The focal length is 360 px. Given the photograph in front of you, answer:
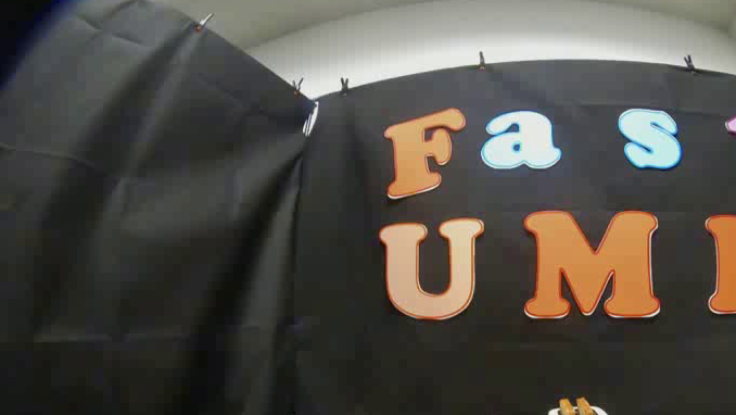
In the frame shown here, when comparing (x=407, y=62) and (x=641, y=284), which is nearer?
(x=641, y=284)

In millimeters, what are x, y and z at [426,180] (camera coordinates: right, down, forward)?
(170, -94, 1067)

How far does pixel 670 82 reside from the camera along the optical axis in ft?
2.89

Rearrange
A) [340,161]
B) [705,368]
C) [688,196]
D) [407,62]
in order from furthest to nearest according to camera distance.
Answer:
[407,62]
[340,161]
[688,196]
[705,368]

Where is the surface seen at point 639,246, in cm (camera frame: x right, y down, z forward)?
(67.1, 7.6, 70.0)

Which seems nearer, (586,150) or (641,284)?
(641,284)

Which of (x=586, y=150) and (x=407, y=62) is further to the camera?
(x=407, y=62)

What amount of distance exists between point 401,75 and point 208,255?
1062mm

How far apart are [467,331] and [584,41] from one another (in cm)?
138.7

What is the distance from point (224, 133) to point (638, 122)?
48.56 inches

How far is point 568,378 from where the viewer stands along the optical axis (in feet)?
2.14

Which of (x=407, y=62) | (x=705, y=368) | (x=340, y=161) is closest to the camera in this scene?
(x=705, y=368)

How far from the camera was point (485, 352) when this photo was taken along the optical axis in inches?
30.65

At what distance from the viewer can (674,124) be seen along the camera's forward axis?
0.80 meters

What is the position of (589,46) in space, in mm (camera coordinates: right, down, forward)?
(810, -839, 1126)

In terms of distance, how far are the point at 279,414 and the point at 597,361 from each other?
34.22 inches

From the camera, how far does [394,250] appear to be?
101.2 cm

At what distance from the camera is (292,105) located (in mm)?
1294

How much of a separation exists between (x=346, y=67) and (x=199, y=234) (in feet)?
3.73

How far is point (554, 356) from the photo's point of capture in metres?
0.69

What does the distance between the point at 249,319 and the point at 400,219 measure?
536 millimetres

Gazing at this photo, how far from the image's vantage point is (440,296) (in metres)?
0.89

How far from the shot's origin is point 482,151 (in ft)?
3.37
